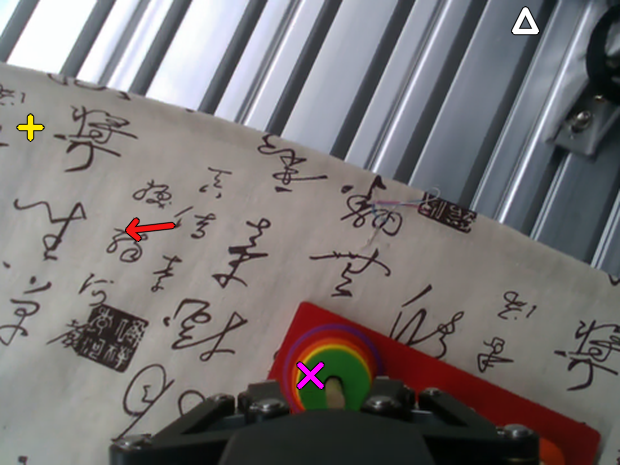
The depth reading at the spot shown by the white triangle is 13.7 in.
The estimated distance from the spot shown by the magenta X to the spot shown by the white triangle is 9.6 in.
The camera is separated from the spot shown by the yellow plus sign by 13.1 in.
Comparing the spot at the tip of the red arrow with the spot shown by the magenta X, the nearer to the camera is the spot shown by the magenta X.
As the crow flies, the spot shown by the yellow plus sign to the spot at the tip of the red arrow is 3.1 in.
